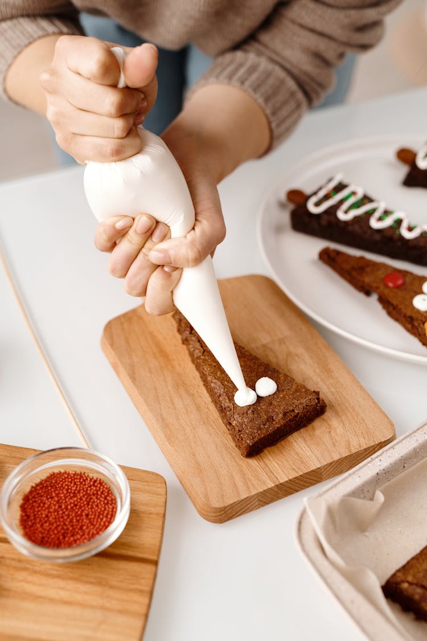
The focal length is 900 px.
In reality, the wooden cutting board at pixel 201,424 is 15.0 centimetres wide.
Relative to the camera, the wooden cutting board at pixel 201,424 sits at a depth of 57.7 centimetres.
